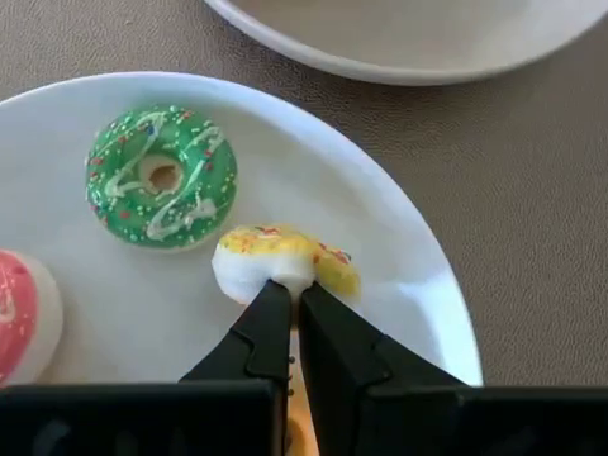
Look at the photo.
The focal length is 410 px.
Judging by the image, how wide do you think the green mini donut is (inches)? No need to be exact. Number only. Answer: 2
distance camera the green mini donut
Give it in inches. No need to be exact. Number only. Answer: 5
